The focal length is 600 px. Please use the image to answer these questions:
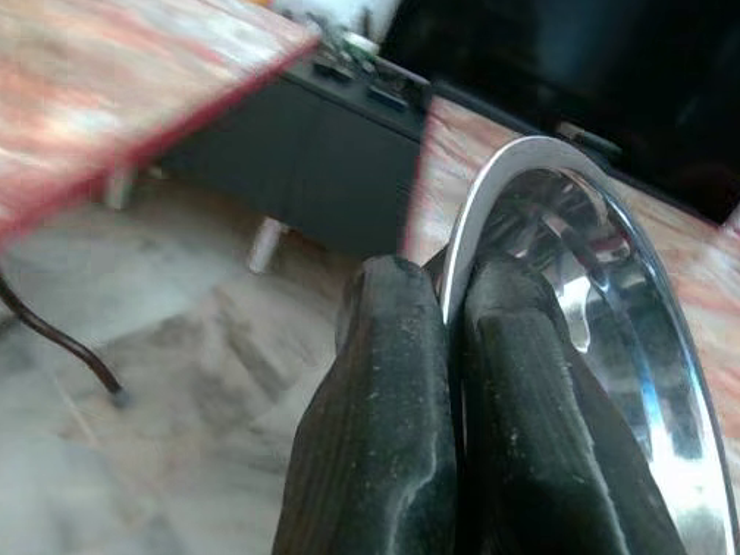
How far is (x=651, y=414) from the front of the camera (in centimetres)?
18.6

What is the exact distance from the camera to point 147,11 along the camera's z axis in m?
0.607

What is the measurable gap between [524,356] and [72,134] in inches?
14.08

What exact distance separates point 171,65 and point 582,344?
456 millimetres

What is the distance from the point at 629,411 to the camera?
0.187 metres

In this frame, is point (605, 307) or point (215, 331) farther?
point (215, 331)

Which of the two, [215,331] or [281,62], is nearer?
[281,62]

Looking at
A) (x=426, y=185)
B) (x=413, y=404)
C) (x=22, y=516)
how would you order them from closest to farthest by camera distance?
(x=413, y=404)
(x=426, y=185)
(x=22, y=516)

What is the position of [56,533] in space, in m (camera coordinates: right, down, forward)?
(-0.442, 0.361, 0.870)

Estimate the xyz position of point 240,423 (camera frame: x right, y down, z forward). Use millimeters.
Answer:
(-251, 281, 1169)

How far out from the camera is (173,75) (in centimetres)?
49.5

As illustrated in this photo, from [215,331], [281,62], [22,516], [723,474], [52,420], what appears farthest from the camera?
[215,331]

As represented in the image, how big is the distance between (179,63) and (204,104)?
0.081 m

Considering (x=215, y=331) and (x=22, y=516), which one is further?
(x=215, y=331)

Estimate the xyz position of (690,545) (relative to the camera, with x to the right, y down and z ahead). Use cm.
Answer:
(9.3, 7.8, 17.0)

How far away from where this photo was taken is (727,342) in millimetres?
574

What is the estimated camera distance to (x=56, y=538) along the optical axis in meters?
0.866

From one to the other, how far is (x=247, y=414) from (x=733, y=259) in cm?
92.0

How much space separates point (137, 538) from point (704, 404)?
3.021ft

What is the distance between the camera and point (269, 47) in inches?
27.67

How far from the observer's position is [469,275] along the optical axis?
0.095m

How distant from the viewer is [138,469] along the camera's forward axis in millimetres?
995
